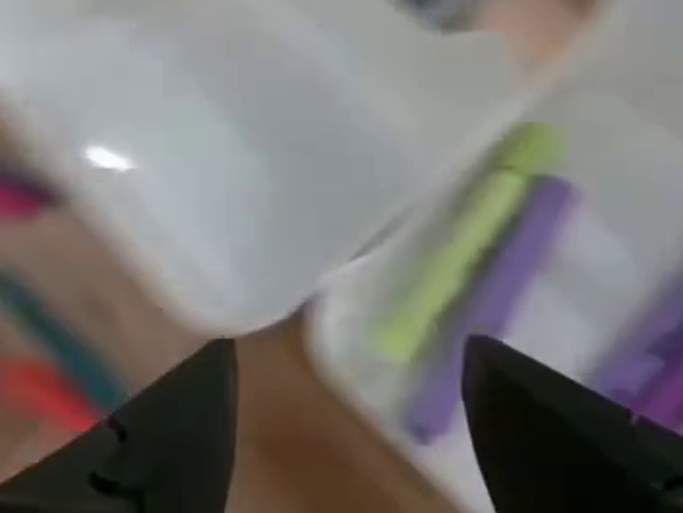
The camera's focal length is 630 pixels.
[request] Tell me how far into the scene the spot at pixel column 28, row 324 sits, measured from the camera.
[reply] Approximately 25.9 cm
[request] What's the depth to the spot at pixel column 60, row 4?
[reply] Approximately 28.5 cm
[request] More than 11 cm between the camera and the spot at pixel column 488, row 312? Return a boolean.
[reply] True
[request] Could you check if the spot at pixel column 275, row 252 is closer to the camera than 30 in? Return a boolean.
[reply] True
